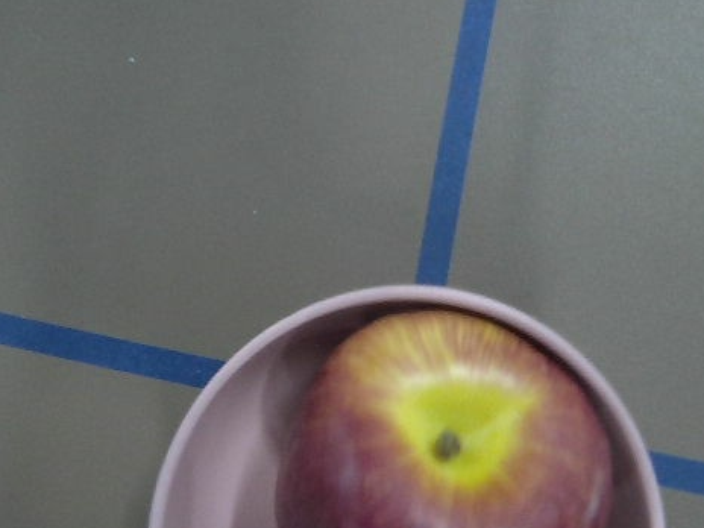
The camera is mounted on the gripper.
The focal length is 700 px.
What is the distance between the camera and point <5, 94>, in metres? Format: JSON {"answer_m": 0.236}
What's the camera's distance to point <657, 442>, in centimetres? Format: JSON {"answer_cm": 21.8}
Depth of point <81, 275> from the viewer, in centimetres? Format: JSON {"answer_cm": 23.0}
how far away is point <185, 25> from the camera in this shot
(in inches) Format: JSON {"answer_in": 9.3}
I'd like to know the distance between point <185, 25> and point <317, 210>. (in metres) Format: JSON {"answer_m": 0.076}
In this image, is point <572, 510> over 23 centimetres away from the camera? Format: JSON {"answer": false}
